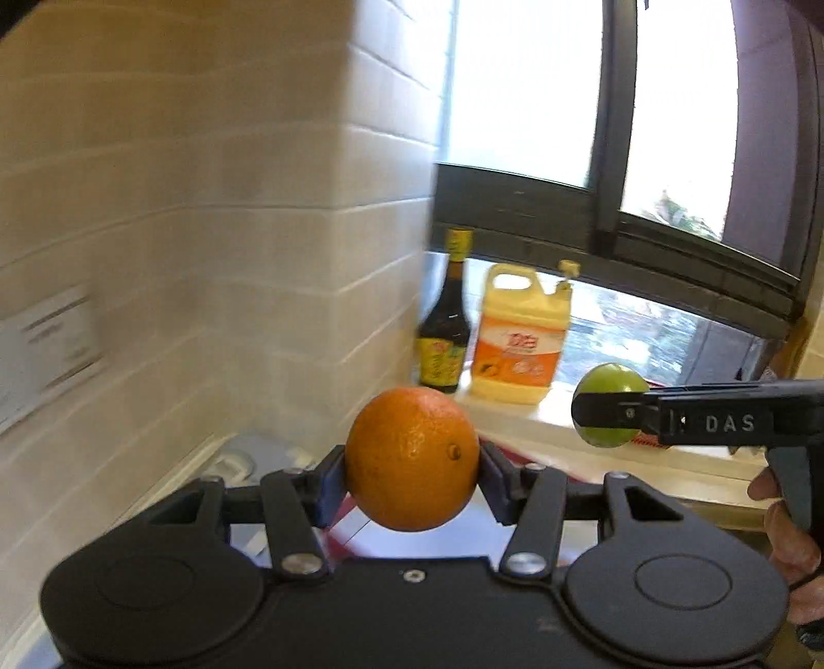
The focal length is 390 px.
Which direction, right or left, would the green apple at (613, 381) need to go to end up on the other side of the dark sauce bottle at (445, 324) as seen by the camera?
(A) left
(B) right
Answer:
A
Project the centers of the green apple at (613, 381) and the dark sauce bottle at (445, 324) onto the image's horizontal axis. Which end of the resulting interval, right or left, comes from the green apple at (613, 381)?
(A) right
(B) left
Answer:
A
If this were one lens of a stereo pair, which would show the smaller disparity between left and right images: the green apple at (613, 381) or the yellow detergent jug at (522, 335)?
(A) the green apple
(B) the yellow detergent jug
Answer:
B
